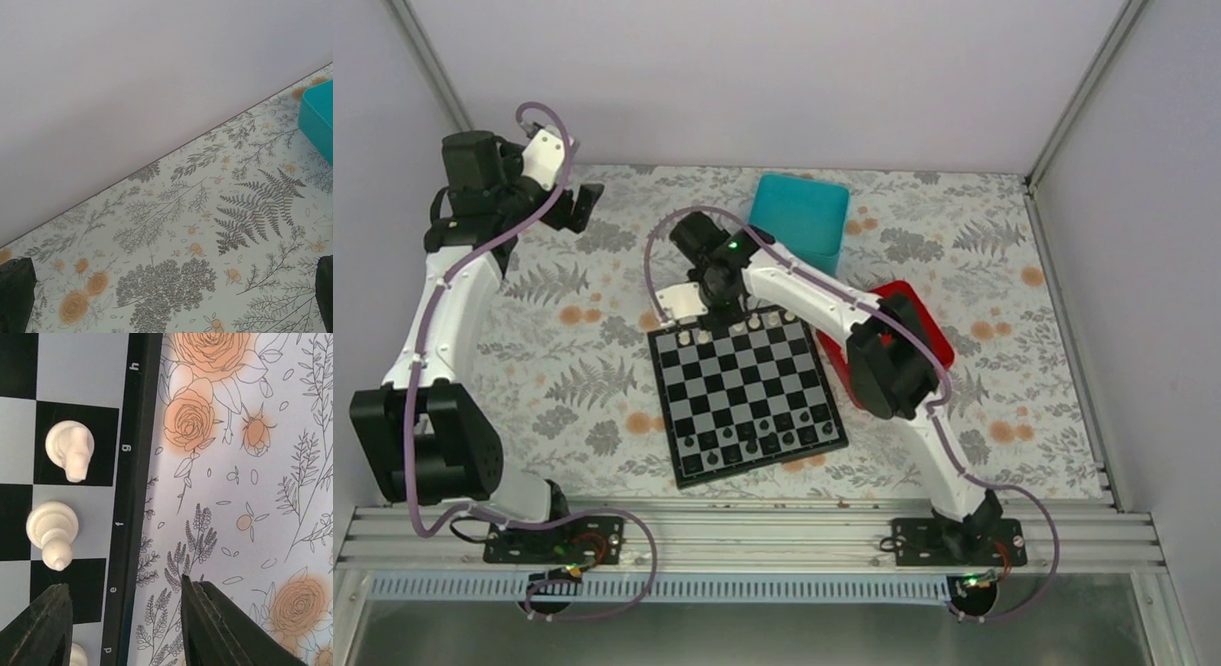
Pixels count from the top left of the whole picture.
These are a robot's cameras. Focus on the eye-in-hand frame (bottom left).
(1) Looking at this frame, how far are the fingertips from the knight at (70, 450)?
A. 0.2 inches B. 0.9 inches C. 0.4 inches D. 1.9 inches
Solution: D
